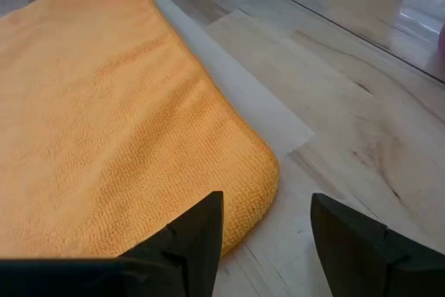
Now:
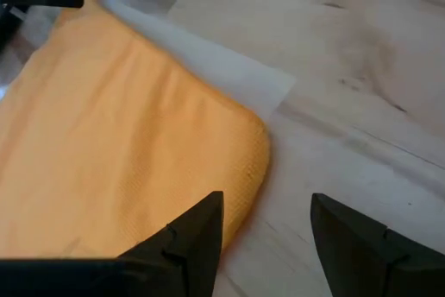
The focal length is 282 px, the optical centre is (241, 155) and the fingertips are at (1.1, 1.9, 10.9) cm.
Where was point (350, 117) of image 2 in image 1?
[353, 186]
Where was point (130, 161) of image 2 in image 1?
[128, 147]
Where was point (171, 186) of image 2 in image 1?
[164, 187]
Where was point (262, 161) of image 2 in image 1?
[266, 197]
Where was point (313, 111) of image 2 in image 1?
[322, 168]
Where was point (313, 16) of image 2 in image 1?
[343, 89]
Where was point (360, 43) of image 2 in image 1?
[377, 128]
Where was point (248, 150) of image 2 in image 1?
[256, 181]
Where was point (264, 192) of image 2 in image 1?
[259, 228]
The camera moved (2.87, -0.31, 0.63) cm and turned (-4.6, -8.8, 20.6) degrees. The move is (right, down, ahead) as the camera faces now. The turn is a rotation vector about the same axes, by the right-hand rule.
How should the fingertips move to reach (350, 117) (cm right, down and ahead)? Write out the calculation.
In image 1: (353, 186)
Lens distortion: small
With the camera's turn undone = (353, 186) rotated by (4.6, 8.8, -20.6) degrees = (406, 113)
Disparity in x = 406 - 350 = 56 px
Pixels from centre = 406 - 241 = 165 px
Depth = (focal length · move right - pixels from centre · move ahead) / disparity = (282 · 2.87 - 165 · 0.63) / 56 = (809.34 - 103.95) / 56 = 705.39 / 56 = 12.6 cm
Right of the camera = (x - centre x) · depth / focal length = (350 - 241) · 12.6 / 282 = 4.9 cm
Down from the camera = (y - centre y) · depth / focal length = (117 - 155) · 12.6 / 282 = -1.7 cm
From the fingertips = (right, down, depth) - fingertips = (4.9, -1.7, 12.6) - (1.1, 1.9, 10.9) = (3.8, -3.6, 1.7) cm
If I closed now, would that point be between the fingertips? no
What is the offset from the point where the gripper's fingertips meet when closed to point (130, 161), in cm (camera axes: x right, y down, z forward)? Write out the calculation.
In image 1: (128, 147)
Lens distortion: small
With the camera's turn undone = (128, 147) rotated by (4.6, 8.8, -20.6) degrees = (175, 157)
Disparity in x = 175 - 130 = 45 px
Pixels from centre = 175 - 241 = -66 px
Depth = (focal length · move right - pixels from centre · move ahead) / disparity = (282 · 2.87 - (-66) · 0.63) / 45 = (809.34 - (-41.58)) / 45 = 850.92 / 45 = 18.9 cm
Right of the camera = (x - centre x) · depth / focal length = (130 - 241) · 18.9 / 282 = -7.4 cm
Down from the camera = (y - centre y) · depth / focal length = (161 - 155) · 18.9 / 282 = 0.4 cm
From the fingertips = (right, down, depth) - fingertips = (-7.4, 0.4, 18.9) - (1.1, 1.9, 10.9) = (-8.5, -1.5, 8.0) cm
If I closed now, would that point be between the fingertips? no
